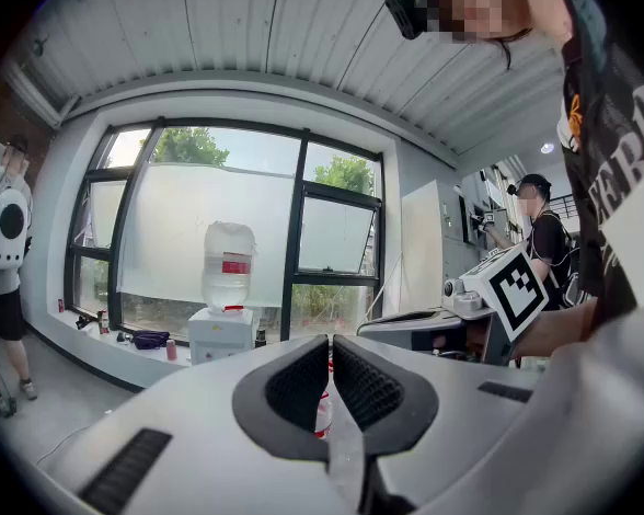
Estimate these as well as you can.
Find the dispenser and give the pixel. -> [221, 336]
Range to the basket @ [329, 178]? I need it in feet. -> I don't see the basket anywhere in the frame.
